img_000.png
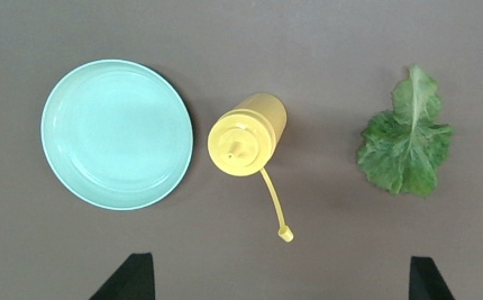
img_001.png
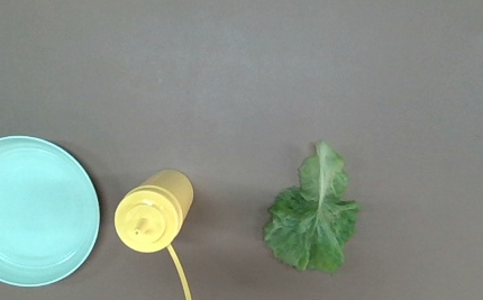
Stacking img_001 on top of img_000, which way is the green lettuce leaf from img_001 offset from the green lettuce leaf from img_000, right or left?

left

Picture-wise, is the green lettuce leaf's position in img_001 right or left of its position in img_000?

left

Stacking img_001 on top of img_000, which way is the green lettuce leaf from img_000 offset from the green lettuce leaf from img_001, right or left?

right

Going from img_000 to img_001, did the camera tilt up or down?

up

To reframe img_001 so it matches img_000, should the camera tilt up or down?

down

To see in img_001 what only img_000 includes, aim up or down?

down

